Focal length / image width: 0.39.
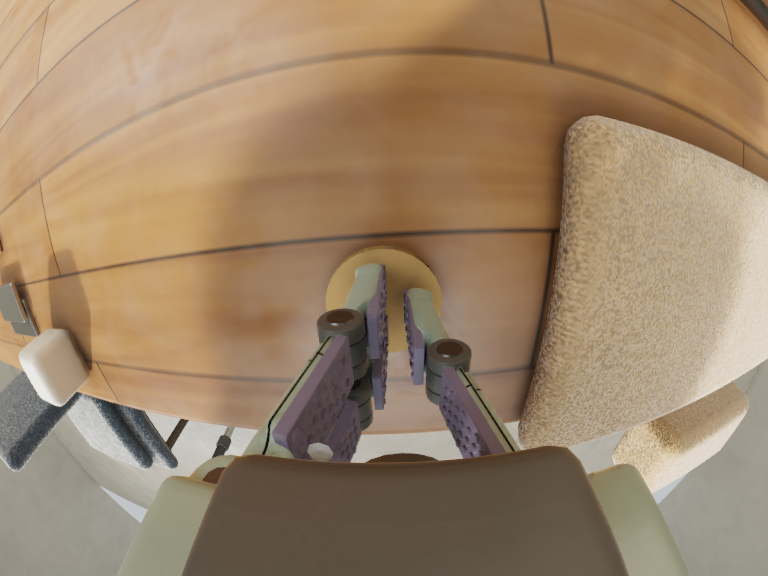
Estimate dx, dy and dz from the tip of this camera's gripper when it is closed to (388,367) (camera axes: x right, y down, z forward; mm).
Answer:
(-3, 32, 46)

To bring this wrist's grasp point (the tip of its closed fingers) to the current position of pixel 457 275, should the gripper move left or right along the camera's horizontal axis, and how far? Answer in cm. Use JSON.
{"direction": "right", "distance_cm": 3.3}

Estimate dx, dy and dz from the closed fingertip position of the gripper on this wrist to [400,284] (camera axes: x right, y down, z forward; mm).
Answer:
(3, -17, 18)

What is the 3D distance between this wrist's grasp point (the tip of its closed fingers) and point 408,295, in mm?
14

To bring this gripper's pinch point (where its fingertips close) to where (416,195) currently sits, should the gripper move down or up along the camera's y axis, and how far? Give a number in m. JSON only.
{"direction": "up", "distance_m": 0.059}

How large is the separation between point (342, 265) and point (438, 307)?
2.10 inches

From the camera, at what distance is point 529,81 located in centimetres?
11.1

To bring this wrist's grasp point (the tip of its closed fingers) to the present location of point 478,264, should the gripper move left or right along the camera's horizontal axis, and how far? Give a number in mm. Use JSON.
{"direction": "right", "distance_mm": 44}

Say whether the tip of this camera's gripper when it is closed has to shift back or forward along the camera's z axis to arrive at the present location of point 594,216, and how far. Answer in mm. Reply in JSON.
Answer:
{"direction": "back", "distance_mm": 24}

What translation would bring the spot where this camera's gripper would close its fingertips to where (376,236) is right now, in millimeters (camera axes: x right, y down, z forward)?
(-9, -41, 14)

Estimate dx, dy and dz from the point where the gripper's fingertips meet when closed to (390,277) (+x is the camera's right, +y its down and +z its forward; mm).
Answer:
(-2, -21, 16)

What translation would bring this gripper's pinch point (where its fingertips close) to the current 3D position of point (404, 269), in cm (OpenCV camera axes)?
(0.5, -2.5, 1.4)

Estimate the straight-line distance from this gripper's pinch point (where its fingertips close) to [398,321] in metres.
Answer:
0.026

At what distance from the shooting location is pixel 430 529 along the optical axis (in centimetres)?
1.5

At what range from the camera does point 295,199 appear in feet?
0.455

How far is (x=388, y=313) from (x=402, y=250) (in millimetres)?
34

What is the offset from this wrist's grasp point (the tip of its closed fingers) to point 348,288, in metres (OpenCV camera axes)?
(-0.023, -0.015, 0.019)

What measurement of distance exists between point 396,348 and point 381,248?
0.057 meters

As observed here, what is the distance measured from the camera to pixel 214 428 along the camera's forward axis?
1.366 m

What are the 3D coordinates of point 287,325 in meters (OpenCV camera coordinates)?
(-0.056, 0.022, 0.167)
